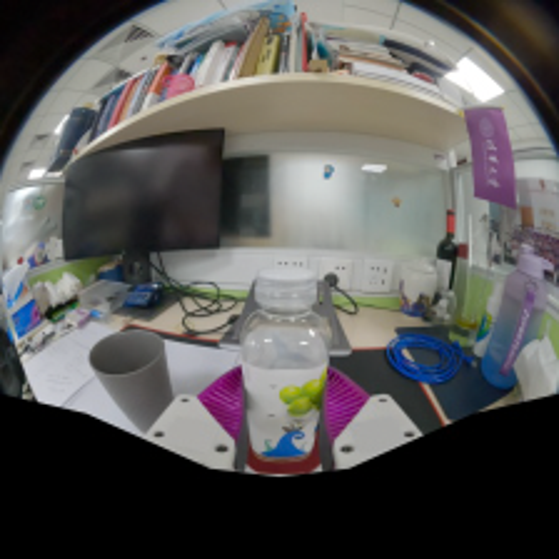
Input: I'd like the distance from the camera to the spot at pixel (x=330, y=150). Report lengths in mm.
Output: 495 mm.
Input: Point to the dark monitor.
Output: (x=145, y=193)
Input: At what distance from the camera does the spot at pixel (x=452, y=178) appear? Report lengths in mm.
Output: 422 mm.
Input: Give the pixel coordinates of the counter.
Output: (x=200, y=338)
